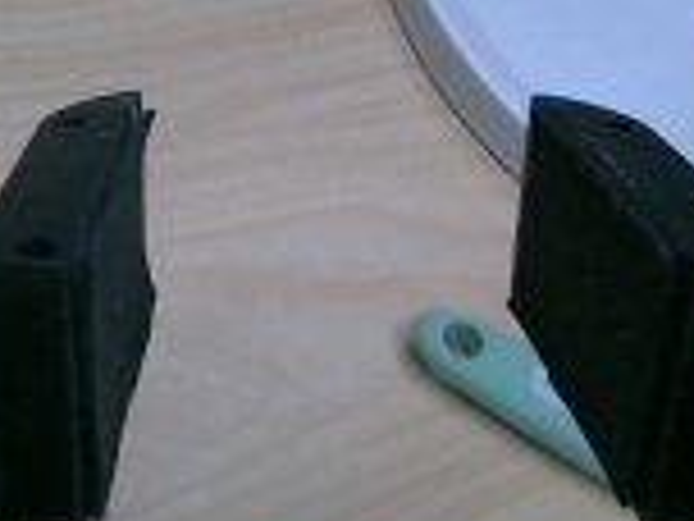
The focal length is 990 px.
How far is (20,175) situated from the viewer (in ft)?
0.293

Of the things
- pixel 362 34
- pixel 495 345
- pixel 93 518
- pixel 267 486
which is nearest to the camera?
pixel 93 518

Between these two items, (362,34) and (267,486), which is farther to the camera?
(362,34)

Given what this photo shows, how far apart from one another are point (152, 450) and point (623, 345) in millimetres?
97

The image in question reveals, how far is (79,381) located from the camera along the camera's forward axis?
8.0 centimetres

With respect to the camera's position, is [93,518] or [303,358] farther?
[303,358]

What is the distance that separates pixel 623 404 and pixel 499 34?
0.523ft

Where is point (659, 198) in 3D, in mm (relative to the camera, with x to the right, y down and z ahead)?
(27, -6, 88)

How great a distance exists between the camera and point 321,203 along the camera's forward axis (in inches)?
8.07

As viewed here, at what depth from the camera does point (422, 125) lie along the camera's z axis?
22.6cm

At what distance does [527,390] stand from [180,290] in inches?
2.59

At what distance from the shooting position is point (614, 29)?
250 mm

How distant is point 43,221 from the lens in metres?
0.082

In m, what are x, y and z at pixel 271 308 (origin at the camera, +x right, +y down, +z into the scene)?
(-0.015, 0.009, 0.187)

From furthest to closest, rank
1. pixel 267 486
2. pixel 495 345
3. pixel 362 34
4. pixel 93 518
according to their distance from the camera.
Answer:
pixel 362 34 > pixel 495 345 > pixel 267 486 > pixel 93 518

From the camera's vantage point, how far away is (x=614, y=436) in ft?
0.302

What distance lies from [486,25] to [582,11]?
1.21 inches

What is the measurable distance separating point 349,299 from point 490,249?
36 mm

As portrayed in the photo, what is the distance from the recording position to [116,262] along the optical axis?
3.56 inches

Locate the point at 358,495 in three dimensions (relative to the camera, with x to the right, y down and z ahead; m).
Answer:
(0.001, 0.039, 0.171)

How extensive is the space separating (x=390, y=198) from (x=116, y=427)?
126mm

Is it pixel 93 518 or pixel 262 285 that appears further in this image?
pixel 262 285

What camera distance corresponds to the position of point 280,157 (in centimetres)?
20.8
